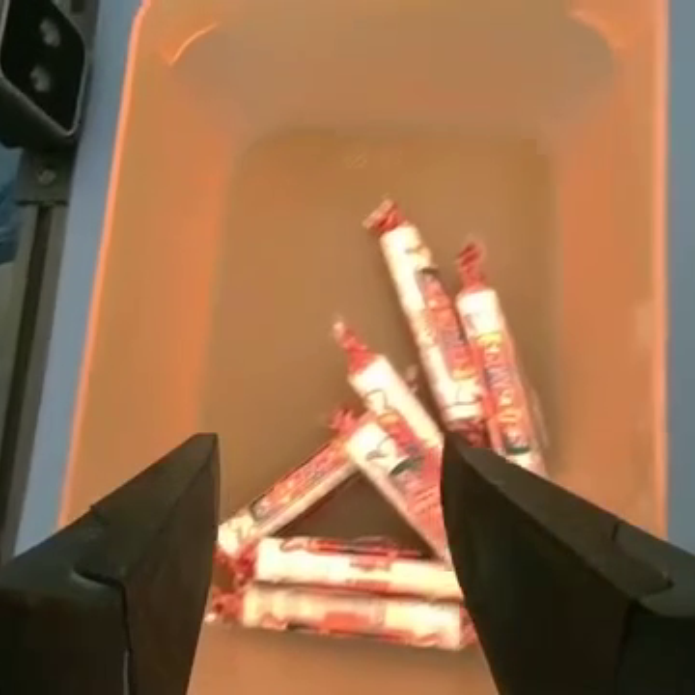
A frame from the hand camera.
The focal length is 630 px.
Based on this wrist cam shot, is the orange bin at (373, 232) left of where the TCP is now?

no

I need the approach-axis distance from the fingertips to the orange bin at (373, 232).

approximately 11.1 centimeters

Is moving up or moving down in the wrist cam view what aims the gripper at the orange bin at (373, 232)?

up

